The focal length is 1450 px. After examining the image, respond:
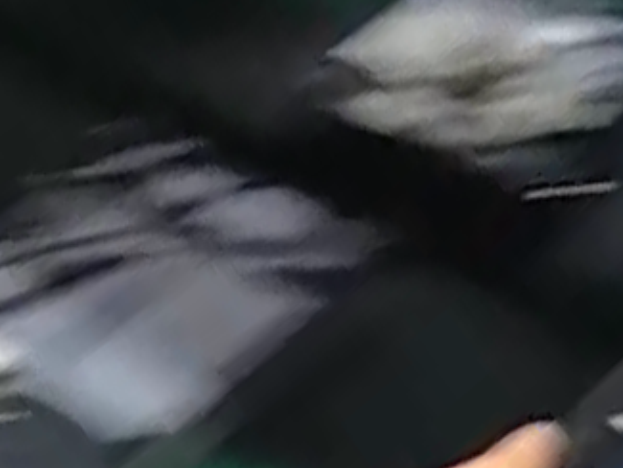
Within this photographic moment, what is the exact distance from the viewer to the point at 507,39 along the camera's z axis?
3.065 feet

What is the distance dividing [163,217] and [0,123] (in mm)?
731

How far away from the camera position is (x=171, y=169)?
28.49 inches

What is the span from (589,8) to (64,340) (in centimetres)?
49.0

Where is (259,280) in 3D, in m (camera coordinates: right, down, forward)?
(-0.024, 0.022, 0.670)

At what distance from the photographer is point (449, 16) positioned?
3.120ft

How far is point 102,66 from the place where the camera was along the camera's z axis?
4.509 ft

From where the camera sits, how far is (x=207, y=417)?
583 millimetres

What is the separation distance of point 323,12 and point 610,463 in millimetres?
960

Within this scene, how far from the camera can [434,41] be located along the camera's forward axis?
0.924 meters

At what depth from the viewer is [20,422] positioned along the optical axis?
1.774ft

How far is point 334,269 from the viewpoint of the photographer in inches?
26.79

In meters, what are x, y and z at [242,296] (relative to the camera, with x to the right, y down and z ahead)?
(-0.031, 0.028, 0.652)

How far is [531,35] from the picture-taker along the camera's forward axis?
94.2 centimetres

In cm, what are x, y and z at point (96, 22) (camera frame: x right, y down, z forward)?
(-19.7, -19.5, 133.7)
